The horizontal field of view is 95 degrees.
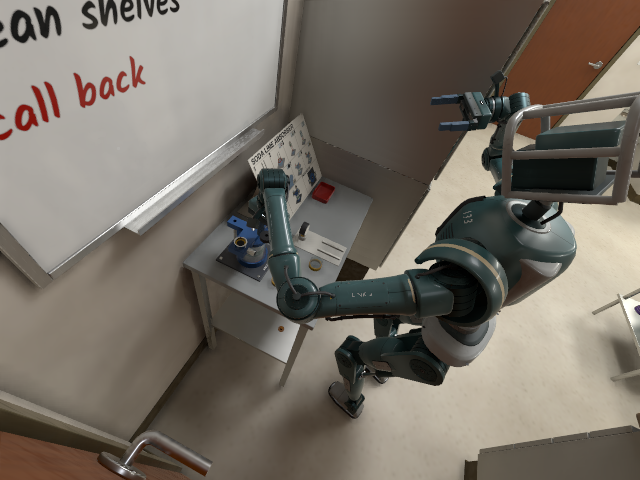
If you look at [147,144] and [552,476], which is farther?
[552,476]

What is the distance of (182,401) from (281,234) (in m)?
1.226

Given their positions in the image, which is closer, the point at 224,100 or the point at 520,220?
the point at 520,220

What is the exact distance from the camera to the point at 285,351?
133.7 centimetres

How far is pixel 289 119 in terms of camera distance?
51.04 inches

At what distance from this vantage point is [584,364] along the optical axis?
1.982 metres

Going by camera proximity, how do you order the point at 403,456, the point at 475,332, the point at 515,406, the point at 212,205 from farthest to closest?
1. the point at 515,406
2. the point at 403,456
3. the point at 212,205
4. the point at 475,332

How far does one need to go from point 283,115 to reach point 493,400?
192.0cm

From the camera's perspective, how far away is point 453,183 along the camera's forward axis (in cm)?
310.3

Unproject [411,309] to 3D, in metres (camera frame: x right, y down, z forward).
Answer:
(0.176, 0.133, 0.561)

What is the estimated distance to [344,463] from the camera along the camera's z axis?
1.362 metres

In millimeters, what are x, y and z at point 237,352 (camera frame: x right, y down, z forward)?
(-446, 608, 1578)

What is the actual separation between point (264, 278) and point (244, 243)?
17.1cm

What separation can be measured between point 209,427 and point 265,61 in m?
1.521

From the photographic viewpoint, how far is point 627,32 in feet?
10.722

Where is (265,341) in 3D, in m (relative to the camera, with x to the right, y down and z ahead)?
(-0.251, 0.468, 1.347)

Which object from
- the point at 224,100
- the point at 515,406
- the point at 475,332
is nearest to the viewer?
the point at 224,100

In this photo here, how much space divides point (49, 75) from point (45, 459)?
1.556 ft

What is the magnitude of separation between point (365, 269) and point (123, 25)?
1522 mm

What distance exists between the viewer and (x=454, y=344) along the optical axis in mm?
839

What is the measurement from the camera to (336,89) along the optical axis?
3.716 ft

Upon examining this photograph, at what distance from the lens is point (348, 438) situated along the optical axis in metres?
1.428

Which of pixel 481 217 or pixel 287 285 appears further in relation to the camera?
pixel 481 217
